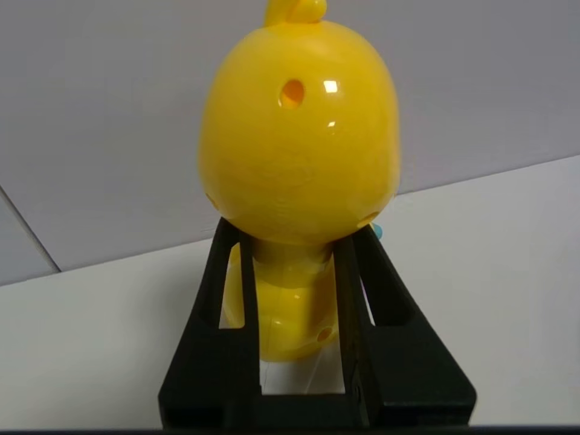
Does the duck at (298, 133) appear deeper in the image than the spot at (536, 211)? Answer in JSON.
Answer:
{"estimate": false}
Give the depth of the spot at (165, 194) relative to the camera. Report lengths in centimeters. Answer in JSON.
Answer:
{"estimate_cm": 24.9}
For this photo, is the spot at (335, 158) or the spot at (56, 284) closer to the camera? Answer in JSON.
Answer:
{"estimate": "spot at (335, 158)"}
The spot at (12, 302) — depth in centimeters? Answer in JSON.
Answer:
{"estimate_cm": 24.9}
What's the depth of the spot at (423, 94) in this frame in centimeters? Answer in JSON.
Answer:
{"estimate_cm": 25.2}
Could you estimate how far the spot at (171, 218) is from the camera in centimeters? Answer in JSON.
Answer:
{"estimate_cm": 26.2}
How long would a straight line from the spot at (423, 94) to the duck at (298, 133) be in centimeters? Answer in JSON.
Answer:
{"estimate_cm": 19.6}
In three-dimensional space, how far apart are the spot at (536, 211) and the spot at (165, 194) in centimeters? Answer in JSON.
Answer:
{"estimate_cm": 25.3}
